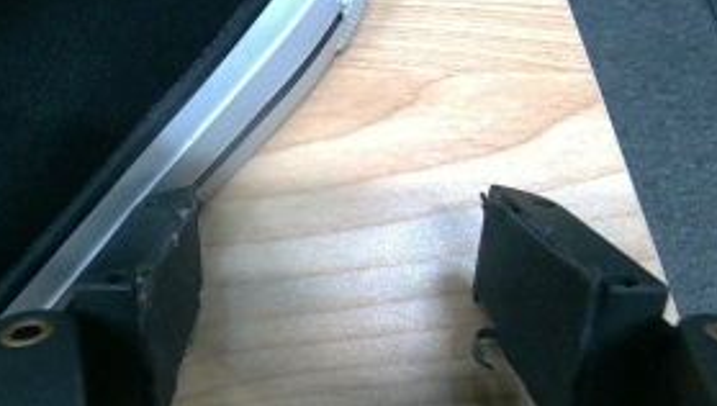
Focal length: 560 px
What's the camera's distance to the point at (294, 289)? In millimetres, please. No need to be exact. Number only.
109
Guess how far the point at (666, 265) is from the lens. In millimetres, please. No need to be exact. Number only.
838
How much distance separates the camera from the point at (106, 44)? In millimetres, please. No need to be exact. Number only.
92
What's the camera's distance to the point at (19, 119)? In millimetres, please. No need to be exact. Number only.
85
Is the point at (654, 106) further back in the scene than the point at (129, 322)? (yes/no)
yes
Tell me how far into the scene the point at (690, 29) sits, measured from the camera. In millimetres, please. No need to be exact. Number only.
1092
